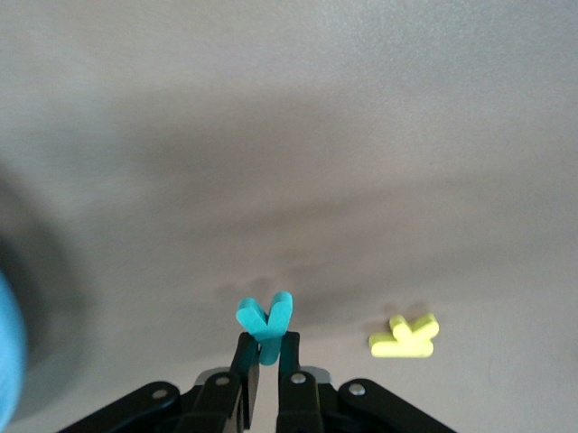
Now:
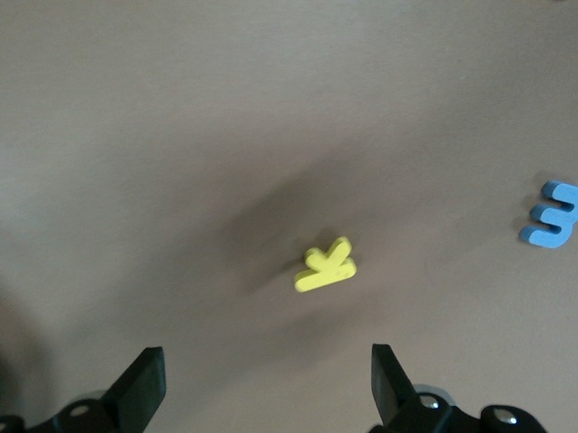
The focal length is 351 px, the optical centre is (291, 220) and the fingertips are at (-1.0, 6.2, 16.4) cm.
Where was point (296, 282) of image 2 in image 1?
[372, 345]
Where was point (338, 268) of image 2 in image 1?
[417, 345]
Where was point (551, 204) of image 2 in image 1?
out of view
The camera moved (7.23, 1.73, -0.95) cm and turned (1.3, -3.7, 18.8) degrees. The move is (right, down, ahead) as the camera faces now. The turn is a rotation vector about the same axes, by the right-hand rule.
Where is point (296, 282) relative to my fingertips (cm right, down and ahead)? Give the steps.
In image 1: (372, 345)
Lens distortion: small
With the camera's turn undone = (372, 345) rotated by (-1.3, 3.7, -18.8) degrees = (435, 319)
Parallax in x = 435 - 296 = 139 px
Pixels from centre = 435 - 291 = 144 px
Depth = (focal length × move right - pixels from centre × move ahead) / parallax = (351 × 7.23 - 144 × (-0.95)) / 139 = (2537.73 - (-136.8)) / 139 = 2674.53 / 139 = 19.2 cm
Right of the camera = (x - centre x) × depth / focal length = (296 - 291) × 19.2 / 351 = 0.3 cm
Down from the camera = (y - centre y) × depth / focal length = (282 - 220) × 19.2 / 351 = 3.4 cm
Offset = (right, down, depth) - fingertips = (0.3, 3.4, 19.2) - (-1.0, 6.2, 16.4) = (1.3, -2.8, 2.8) cm
If I closed now, would that point be between the fingertips? no
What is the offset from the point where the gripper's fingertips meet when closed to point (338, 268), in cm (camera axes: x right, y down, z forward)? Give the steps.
In image 1: (417, 345)
Lens distortion: small
With the camera's turn undone = (417, 345) rotated by (-1.3, 3.7, -18.8) degrees = (480, 305)
Parallax in x = 480 - 338 = 142 px
Pixels from centre = 480 - 291 = 189 px
Depth = (focal length × move right - pixels from centre × move ahead) / parallax = (351 × 7.23 - 189 × (-0.95)) / 142 = (2537.73 - (-179.55)) / 142 = 2717.28 / 142 = 19.1 cm
Right of the camera = (x - centre x) × depth / focal length = (338 - 291) × 19.1 / 351 = 2.6 cm
Down from the camera = (y - centre y) × depth / focal length = (268 - 220) × 19.1 / 351 = 2.6 cm
Offset = (right, down, depth) - fingertips = (2.6, 2.6, 19.1) - (-1.0, 6.2, 16.4) = (3.6, -3.6, 2.7) cm
If I closed now, would that point be between the fingertips? no
